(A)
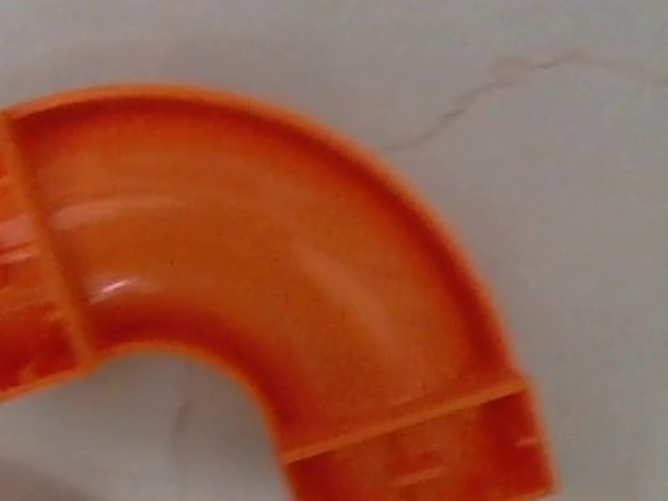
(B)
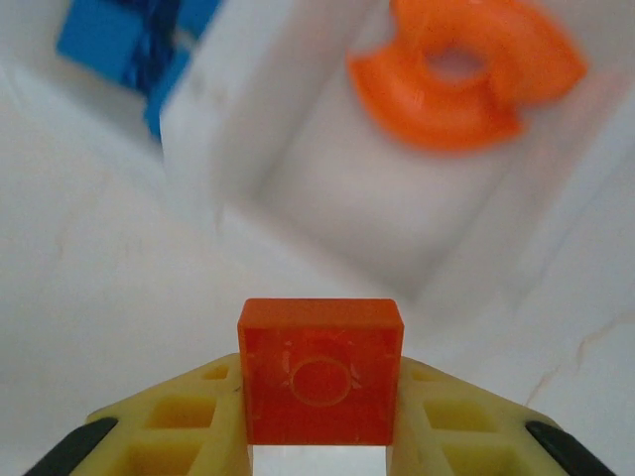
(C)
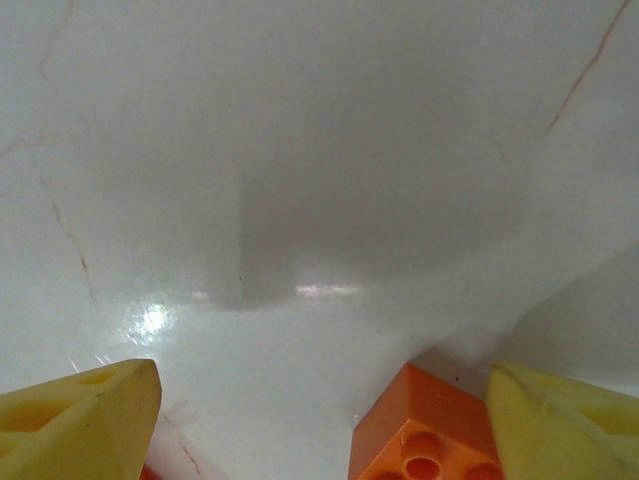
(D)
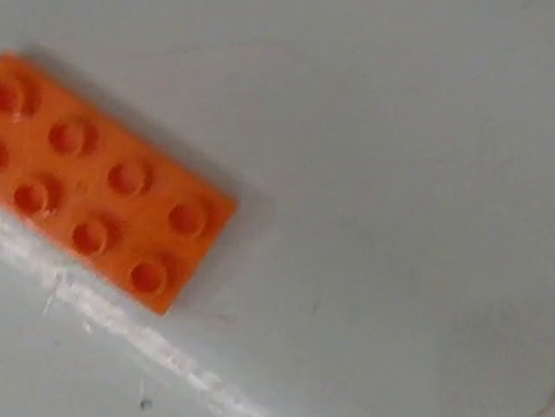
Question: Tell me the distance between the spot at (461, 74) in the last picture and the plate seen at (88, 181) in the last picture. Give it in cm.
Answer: 9

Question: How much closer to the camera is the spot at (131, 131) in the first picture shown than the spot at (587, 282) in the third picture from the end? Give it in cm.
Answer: 9

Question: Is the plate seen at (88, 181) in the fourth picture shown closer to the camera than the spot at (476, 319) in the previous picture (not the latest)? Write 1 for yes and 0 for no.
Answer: 0

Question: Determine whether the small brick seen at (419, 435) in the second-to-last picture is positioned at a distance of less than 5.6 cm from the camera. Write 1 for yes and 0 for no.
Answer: 0

